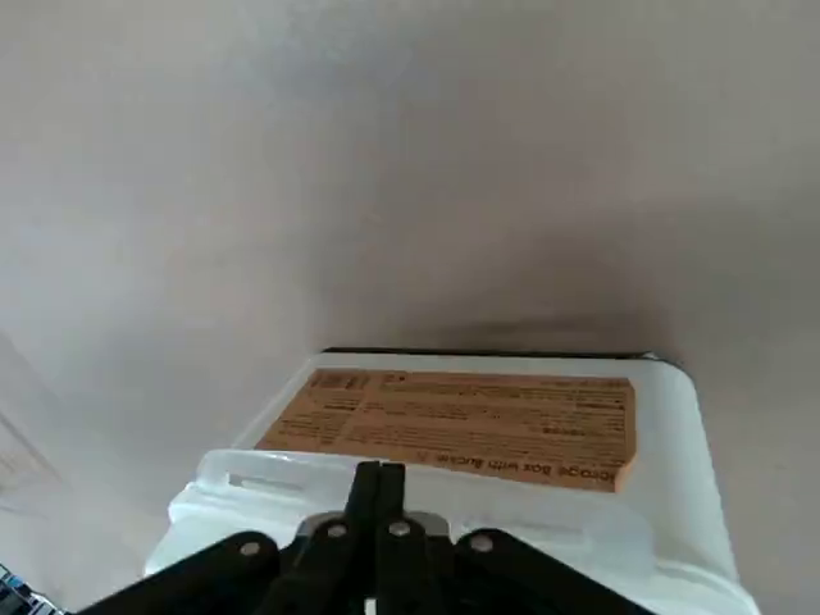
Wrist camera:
how far from the printed label at (x=473, y=423) are the gripper tips right now

5.5 cm

